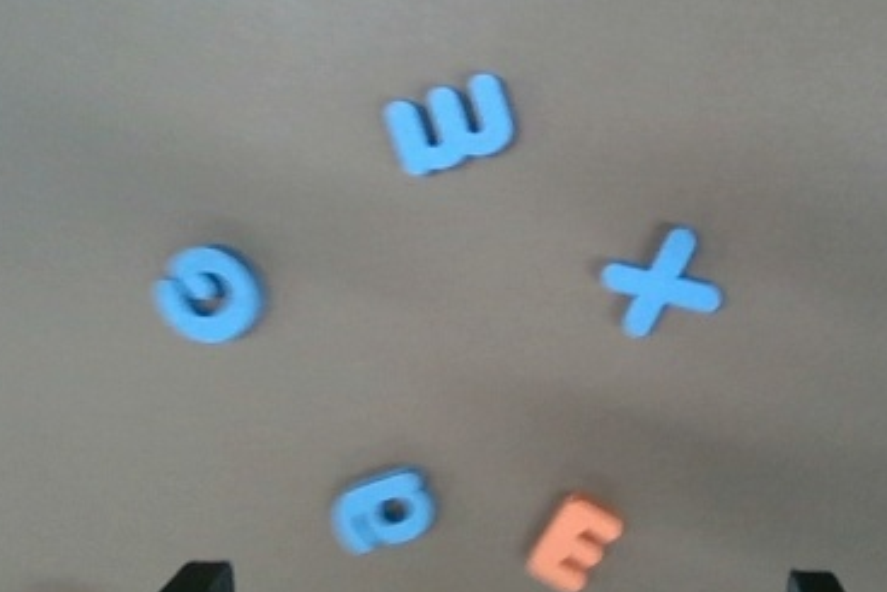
<question>Can you estimate how long the orange letter near (581,527) is?</question>
<answer>3.4 cm.</answer>
<question>distance the blue plus near (651,286) and the orange letter near (581,527)</question>
<answer>8.7 cm.</answer>
<question>How wide should I open the fingers to get around the orange letter near (581,527)?</question>
<answer>2.2 cm.</answer>
